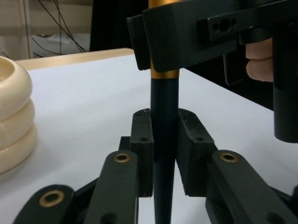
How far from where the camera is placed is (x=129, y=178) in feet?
0.197

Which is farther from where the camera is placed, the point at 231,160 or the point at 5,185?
the point at 5,185

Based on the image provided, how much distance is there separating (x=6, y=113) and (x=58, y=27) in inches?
66.44

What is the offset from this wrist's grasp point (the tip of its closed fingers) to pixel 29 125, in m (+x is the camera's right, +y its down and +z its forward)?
(-0.135, 0.007, 0.097)

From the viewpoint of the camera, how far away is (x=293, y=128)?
0.186 m

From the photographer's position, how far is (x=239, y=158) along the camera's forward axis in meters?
0.070

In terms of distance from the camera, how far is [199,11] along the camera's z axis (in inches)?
2.63

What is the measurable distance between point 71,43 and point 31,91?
1.720m

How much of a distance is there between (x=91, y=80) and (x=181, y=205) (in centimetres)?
29.8

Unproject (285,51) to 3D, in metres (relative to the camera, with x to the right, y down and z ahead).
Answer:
(0.082, -0.036, 0.122)

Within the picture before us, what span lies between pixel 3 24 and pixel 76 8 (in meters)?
0.538

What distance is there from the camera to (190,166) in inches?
3.09

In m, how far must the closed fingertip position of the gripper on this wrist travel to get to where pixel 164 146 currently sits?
0.019

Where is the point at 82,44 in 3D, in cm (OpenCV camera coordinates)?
(-60.6, -61.5, 182.7)

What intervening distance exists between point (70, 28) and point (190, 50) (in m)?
1.860

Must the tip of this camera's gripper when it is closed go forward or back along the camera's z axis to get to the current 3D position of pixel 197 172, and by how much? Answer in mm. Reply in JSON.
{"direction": "back", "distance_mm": 35}

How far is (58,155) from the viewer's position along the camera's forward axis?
243 millimetres

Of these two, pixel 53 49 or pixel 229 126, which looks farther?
pixel 53 49

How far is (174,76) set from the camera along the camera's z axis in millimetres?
89

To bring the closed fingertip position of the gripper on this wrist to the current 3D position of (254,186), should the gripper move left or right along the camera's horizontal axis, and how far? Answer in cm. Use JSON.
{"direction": "right", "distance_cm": 2.2}

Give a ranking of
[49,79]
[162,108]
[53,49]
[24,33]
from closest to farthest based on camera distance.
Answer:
1. [162,108]
2. [49,79]
3. [24,33]
4. [53,49]

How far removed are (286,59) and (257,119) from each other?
0.353m

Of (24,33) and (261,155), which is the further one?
(24,33)

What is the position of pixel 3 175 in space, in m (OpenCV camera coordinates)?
(-0.151, 0.066, 0.205)

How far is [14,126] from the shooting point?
189 mm

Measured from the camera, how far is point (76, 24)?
1691mm

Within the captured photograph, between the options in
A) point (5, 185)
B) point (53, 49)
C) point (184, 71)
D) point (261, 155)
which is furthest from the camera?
point (53, 49)
